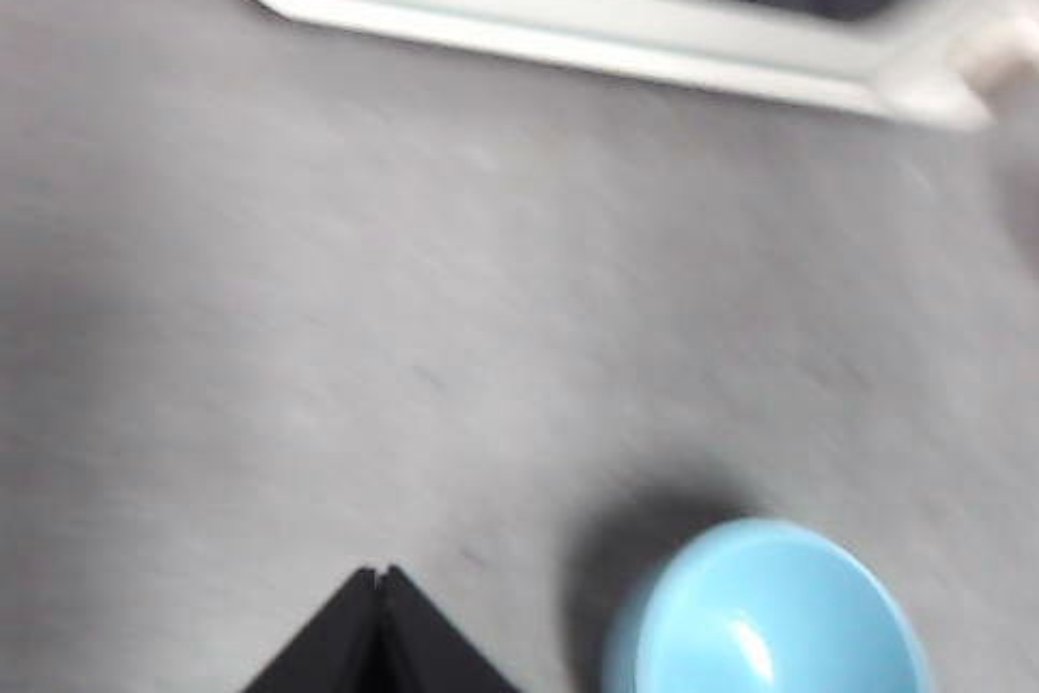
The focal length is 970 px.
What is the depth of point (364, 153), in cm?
39.3
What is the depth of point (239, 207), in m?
0.367
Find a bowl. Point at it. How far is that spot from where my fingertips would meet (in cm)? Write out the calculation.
Where the fingertips would meet: at (385, 636), depth ≈ 12.3 cm
Bowl: at (771, 666), depth ≈ 38.9 cm
Ahead = object depth − fingertip depth = 38.9 − 12.3 = 26.6 cm
Right of the fingertips ≈ 15.5 cm
Down from the fingertips ≈ 7.5 cm
Total distance = √(ahead² + right² + down²) = √(26.6² + 15.5² + 7.5²) = 31.7 cm
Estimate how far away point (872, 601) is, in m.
0.360
